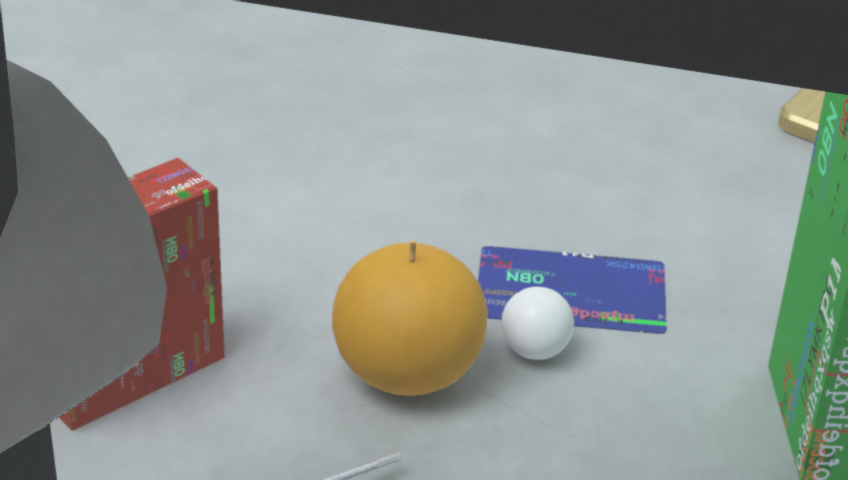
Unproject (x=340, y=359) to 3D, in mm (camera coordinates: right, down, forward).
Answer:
(-36, 51, 712)

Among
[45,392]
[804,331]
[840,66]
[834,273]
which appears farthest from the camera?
[804,331]

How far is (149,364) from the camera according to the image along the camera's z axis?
68.0cm

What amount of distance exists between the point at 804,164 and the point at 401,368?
0.292 meters

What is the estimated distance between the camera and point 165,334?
0.677m

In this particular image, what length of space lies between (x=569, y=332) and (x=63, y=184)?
0.335 meters

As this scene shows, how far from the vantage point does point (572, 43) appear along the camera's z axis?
1.152 ft

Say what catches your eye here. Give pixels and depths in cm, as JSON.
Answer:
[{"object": "card", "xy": [582, 284], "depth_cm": 76.0}]

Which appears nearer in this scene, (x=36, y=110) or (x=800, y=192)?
(x=36, y=110)

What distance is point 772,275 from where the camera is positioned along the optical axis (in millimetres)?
773

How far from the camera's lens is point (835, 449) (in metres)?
0.649

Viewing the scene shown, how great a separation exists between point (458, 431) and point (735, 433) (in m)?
0.115

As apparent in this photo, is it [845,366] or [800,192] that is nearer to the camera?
[845,366]

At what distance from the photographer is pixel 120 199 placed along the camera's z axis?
1.376 feet

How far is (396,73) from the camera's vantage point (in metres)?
0.910

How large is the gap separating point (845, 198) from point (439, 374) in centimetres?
17.5

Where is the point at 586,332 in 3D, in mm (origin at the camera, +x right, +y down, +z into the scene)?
(72, 41, 734)

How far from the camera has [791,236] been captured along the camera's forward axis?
79.9cm
